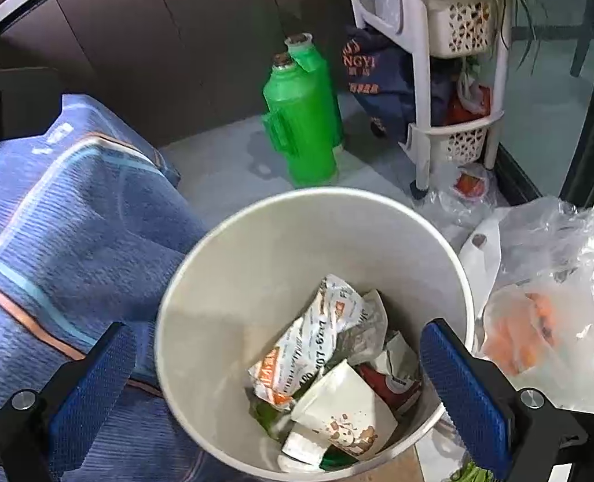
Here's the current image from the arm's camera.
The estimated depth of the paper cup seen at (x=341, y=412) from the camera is 11in.
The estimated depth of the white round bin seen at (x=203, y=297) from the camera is 10in.
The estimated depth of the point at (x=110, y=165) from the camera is 9in.
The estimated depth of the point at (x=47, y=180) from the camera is 7in.
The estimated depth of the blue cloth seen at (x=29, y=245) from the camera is 6in.
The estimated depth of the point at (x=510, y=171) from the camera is 30in.
